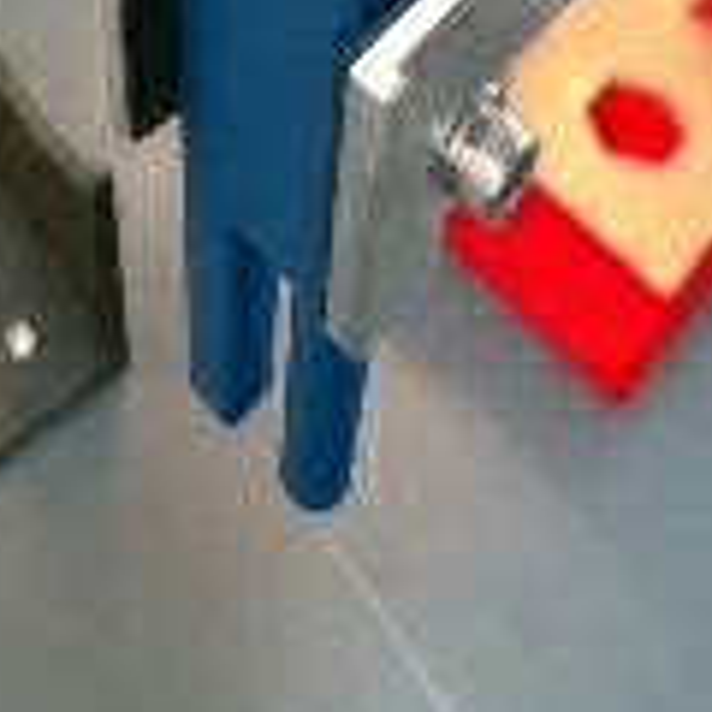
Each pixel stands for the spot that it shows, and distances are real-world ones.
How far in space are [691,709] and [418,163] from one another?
0.760 ft

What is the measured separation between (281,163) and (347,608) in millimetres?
186

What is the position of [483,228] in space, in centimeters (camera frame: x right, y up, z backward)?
(4.7, 3.6, -35.8)

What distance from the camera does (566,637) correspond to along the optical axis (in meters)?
0.307

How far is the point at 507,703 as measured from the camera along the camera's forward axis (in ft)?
0.965

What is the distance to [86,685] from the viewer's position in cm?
27.7

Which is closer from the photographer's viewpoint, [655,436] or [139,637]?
[139,637]

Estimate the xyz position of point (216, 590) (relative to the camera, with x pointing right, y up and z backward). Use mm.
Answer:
(-45, -57, -298)

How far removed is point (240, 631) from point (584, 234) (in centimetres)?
15.1

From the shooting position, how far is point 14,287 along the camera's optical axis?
333mm

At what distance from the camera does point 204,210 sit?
0.509 feet

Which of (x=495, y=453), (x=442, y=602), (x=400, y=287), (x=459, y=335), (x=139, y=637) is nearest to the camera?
(x=400, y=287)

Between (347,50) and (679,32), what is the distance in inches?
11.43

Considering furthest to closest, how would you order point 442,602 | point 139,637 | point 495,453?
point 495,453 → point 442,602 → point 139,637

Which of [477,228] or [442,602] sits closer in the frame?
[442,602]

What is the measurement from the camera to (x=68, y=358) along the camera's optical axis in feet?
1.058

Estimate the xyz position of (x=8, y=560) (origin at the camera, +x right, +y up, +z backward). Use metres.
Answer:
(-0.114, -0.051, -0.292)

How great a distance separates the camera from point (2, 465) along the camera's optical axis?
1.010 feet

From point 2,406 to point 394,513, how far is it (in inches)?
5.45

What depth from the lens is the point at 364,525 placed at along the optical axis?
31.6 cm

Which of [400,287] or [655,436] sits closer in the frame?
[400,287]

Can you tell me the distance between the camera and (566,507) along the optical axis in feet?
1.079
